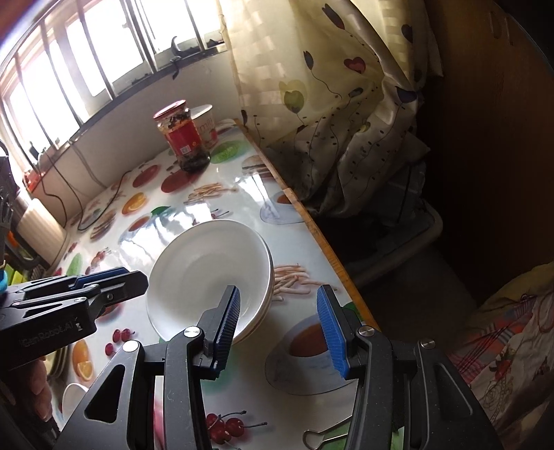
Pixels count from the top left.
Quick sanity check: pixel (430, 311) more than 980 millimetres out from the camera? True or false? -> False.
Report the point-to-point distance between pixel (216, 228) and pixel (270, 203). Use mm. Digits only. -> 101
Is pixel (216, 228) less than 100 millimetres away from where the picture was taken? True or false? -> False.
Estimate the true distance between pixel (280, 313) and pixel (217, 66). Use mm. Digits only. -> 592
